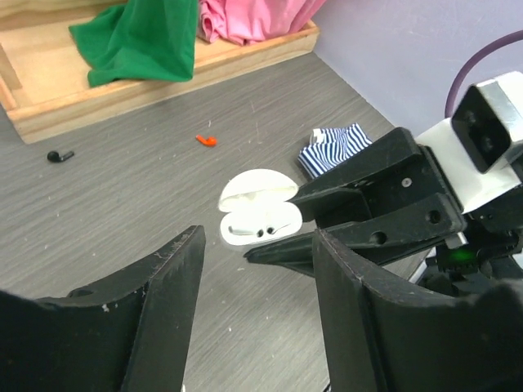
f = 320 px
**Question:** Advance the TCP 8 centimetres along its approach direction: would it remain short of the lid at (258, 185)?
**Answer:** Nope.

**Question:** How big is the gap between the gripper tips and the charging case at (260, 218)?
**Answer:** 3.2 centimetres.

